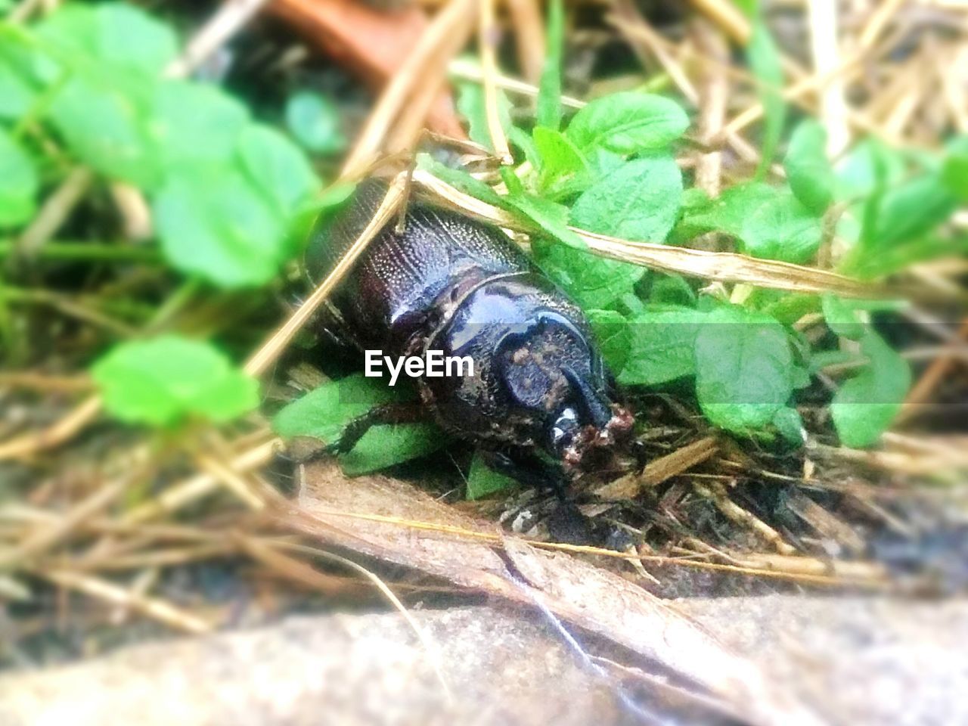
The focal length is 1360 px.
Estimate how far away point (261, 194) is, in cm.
11.8
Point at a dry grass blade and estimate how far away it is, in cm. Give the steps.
Position in the image: (669, 255)
Opposite edges: (414, 177), (885, 293)
Size in the image = √((885 - 414)² + (293 - 177)²) = 485 px
Physical size ≈ 4.9 cm
Distance from the camera = focal length × physical size / size in the image = 1360 × 4.9 / 485 = 13.7 cm
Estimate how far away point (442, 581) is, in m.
0.124
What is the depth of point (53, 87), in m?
0.114
